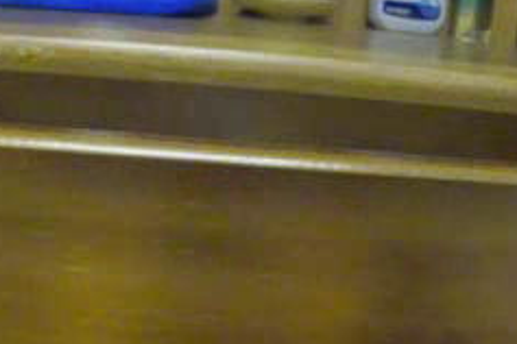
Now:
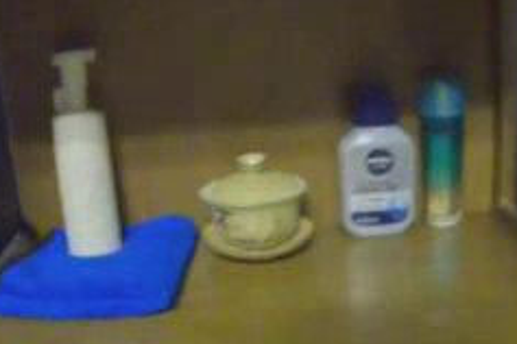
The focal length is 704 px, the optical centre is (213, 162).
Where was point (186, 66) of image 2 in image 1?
out of view
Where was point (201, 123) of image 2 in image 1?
out of view
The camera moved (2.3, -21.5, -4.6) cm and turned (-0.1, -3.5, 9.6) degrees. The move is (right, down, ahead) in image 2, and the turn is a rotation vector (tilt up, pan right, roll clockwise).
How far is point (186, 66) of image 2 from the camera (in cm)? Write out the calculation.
Match in image 1: out of view, so can't triangulate
Depth: about 57.4 cm
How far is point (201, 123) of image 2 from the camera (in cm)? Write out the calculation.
Match in image 1: out of view, so can't triangulate
Depth: about 58.6 cm
